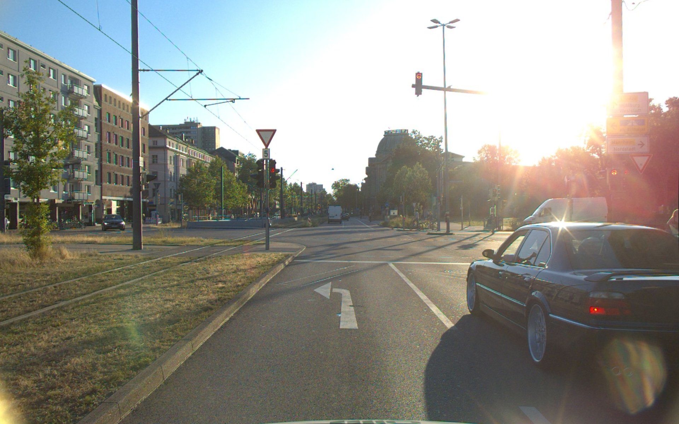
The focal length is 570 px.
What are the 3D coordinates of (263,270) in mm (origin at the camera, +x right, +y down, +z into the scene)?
(-1953, 1410, 13723)

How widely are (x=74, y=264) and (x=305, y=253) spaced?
781cm

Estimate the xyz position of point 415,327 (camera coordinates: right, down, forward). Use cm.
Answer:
(94, 151, 760)

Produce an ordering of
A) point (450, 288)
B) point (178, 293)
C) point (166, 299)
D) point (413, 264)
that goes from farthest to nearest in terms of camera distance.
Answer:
point (413, 264) → point (450, 288) → point (178, 293) → point (166, 299)

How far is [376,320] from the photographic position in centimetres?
806

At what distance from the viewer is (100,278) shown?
45.1 ft

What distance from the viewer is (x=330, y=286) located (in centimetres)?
1165

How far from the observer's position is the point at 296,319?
8052 mm

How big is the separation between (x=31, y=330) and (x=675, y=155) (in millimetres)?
64227

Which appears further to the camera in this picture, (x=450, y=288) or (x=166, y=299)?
(x=450, y=288)

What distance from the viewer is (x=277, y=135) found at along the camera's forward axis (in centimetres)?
2577

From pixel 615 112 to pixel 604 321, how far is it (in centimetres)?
2013

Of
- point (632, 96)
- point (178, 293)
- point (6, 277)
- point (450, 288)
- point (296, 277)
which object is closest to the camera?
point (178, 293)

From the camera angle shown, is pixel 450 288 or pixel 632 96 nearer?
pixel 450 288

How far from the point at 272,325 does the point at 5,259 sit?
14133mm

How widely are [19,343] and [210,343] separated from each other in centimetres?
214

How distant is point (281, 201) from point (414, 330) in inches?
2705

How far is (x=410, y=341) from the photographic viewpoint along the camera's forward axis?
6754 millimetres

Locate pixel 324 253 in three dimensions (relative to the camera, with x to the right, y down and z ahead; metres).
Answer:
(-0.78, 1.60, 21.28)

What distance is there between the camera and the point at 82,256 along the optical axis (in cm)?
1954

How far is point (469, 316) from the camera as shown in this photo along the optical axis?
8346 millimetres

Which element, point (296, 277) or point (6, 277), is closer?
point (296, 277)

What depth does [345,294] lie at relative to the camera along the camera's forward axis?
34.8ft
